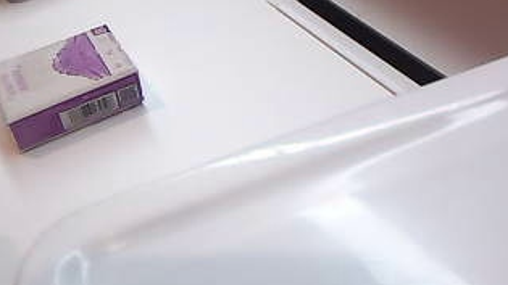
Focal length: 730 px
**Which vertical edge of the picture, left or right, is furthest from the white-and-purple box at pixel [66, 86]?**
Right

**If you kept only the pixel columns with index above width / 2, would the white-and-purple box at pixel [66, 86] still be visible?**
No

